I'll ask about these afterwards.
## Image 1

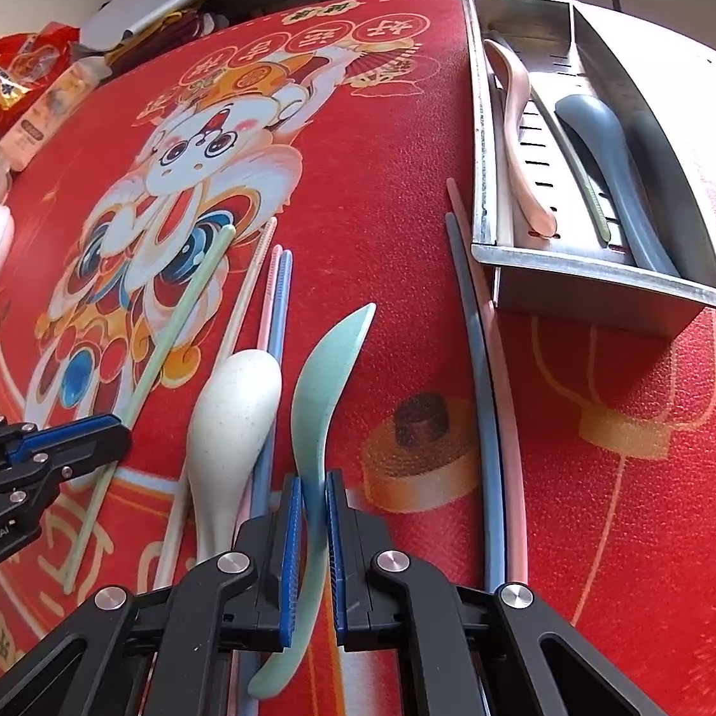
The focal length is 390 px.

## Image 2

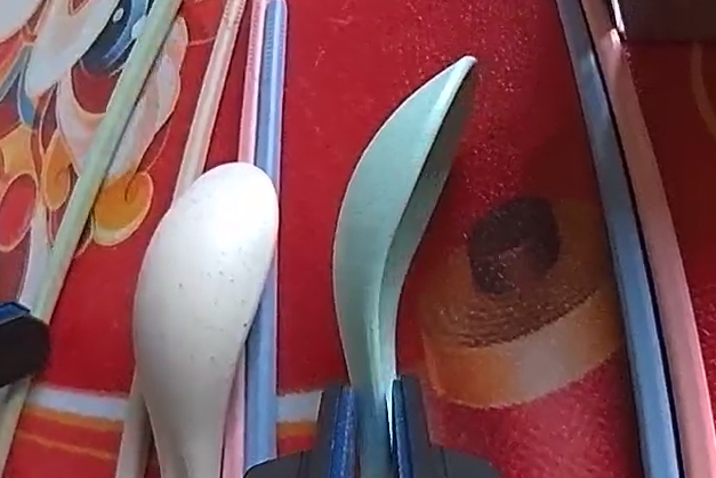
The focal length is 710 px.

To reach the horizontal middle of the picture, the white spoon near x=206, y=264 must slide right.
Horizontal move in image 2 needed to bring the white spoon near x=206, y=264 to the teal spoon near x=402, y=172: right.
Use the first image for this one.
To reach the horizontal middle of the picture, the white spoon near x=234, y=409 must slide right.
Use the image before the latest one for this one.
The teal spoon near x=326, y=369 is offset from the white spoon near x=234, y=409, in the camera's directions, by 3.3 centimeters right, 1.4 centimeters up and 1.3 centimeters back.
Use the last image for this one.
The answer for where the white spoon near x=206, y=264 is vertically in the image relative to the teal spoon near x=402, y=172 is down.
